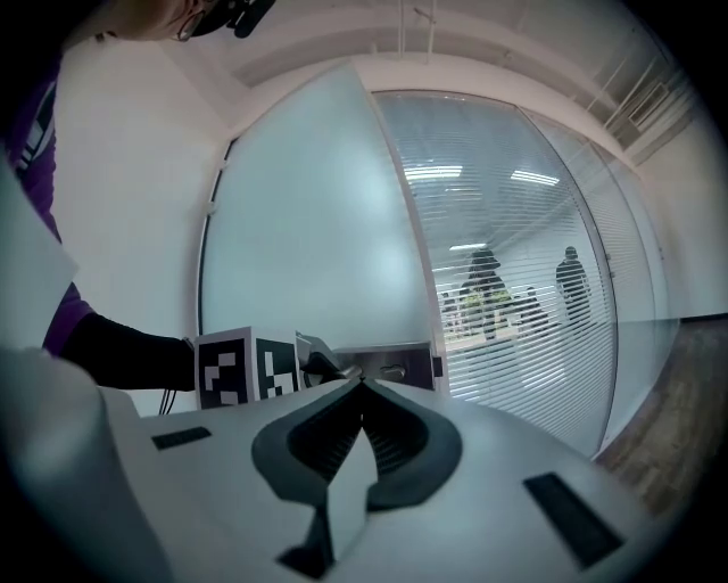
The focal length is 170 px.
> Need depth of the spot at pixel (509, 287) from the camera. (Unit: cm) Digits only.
45.4
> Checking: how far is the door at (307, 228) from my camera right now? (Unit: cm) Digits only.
56.6
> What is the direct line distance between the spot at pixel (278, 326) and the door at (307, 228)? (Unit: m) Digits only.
0.350
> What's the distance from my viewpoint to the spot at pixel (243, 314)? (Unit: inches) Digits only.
21.7
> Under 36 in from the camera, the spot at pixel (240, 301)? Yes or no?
Yes.
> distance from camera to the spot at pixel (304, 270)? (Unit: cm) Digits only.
54.3
